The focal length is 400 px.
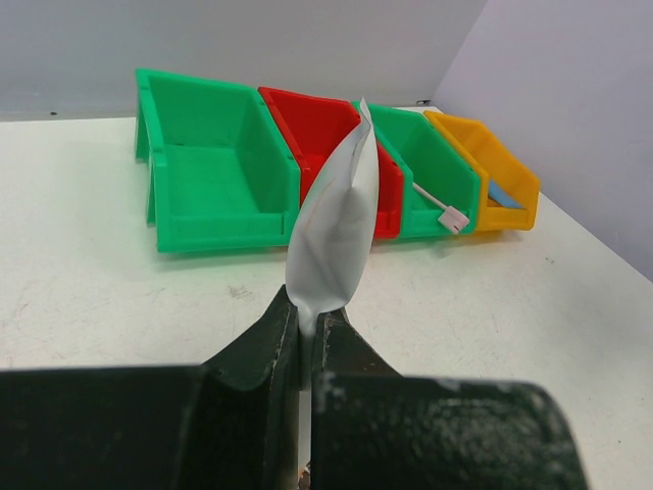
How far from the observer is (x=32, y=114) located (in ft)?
1.340

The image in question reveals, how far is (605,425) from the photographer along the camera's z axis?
0.383 metres

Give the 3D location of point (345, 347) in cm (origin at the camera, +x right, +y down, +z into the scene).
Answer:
(0.5, 2.1, 8.8)

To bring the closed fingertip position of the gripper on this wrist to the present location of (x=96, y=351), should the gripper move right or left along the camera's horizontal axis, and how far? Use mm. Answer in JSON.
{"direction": "left", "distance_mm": 147}

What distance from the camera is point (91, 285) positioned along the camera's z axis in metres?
0.295

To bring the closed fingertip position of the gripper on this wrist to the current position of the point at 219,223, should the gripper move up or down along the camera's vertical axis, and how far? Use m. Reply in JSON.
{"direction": "up", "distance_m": 0.038}

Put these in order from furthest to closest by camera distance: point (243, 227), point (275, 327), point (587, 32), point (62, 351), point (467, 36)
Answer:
point (467, 36) > point (587, 32) > point (243, 227) > point (62, 351) > point (275, 327)

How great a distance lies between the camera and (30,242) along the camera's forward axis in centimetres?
30.1

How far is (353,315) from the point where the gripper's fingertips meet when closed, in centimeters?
22.3

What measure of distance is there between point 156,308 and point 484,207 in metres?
0.380

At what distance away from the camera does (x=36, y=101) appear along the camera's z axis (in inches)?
16.26

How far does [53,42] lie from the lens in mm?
384

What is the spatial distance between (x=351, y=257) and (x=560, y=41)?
0.777 m

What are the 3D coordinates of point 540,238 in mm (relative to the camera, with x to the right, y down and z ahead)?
(324, -17, 598)

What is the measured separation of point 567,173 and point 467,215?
0.363 m

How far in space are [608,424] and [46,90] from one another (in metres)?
0.658

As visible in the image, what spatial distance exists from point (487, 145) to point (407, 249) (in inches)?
9.71

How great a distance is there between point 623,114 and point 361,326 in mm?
593

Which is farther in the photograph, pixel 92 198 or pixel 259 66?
pixel 259 66

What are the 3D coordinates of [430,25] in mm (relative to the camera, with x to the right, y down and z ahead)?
(185, -393, 696)

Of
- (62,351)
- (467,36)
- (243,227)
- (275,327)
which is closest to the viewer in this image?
(275,327)

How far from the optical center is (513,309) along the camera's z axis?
0.455 m

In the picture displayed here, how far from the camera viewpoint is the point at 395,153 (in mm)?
434

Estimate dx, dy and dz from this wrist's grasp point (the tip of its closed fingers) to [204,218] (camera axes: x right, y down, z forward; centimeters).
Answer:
(-8.9, -4.1, 16.7)

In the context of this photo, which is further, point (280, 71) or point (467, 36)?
point (467, 36)

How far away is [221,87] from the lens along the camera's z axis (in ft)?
1.311

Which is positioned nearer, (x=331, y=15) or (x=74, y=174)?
(x=74, y=174)
